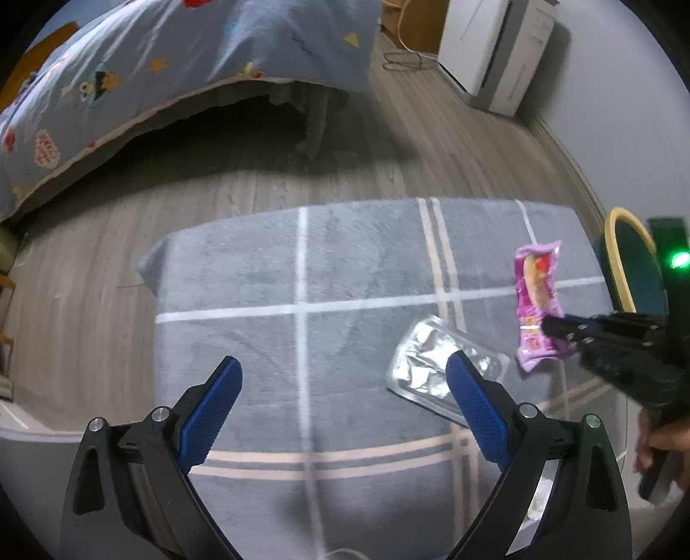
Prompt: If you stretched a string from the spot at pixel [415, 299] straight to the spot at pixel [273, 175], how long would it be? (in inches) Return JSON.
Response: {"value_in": 19.0}

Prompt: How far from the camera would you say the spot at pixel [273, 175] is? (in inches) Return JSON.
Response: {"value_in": 21.8}

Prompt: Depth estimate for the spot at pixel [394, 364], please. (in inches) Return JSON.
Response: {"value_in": 7.6}

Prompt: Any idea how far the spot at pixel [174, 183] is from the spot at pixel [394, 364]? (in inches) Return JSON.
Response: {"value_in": 26.9}

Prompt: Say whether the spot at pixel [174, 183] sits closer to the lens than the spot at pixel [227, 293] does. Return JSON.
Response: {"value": false}

